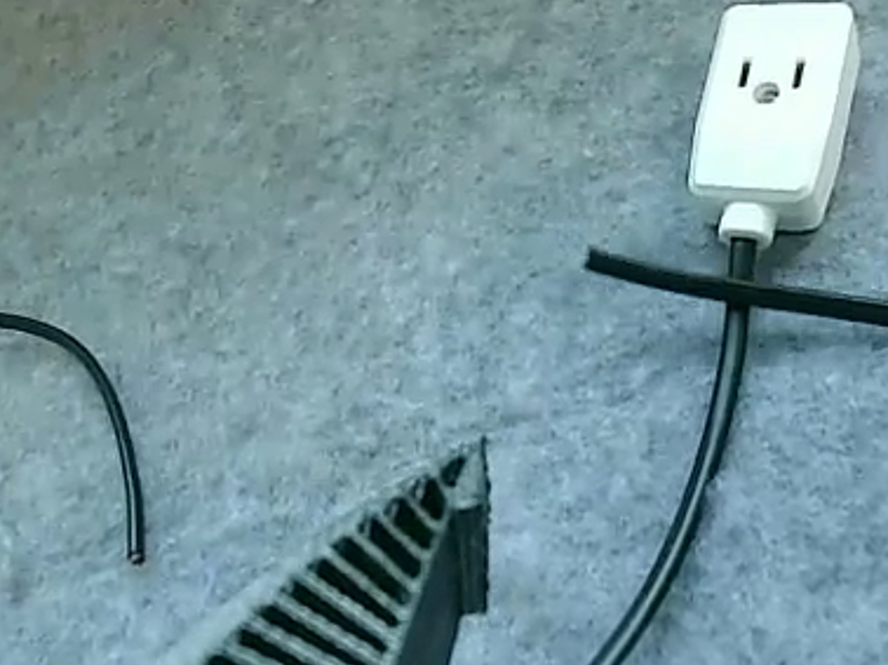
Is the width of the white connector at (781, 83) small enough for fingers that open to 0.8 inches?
No
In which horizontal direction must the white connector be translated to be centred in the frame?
Left
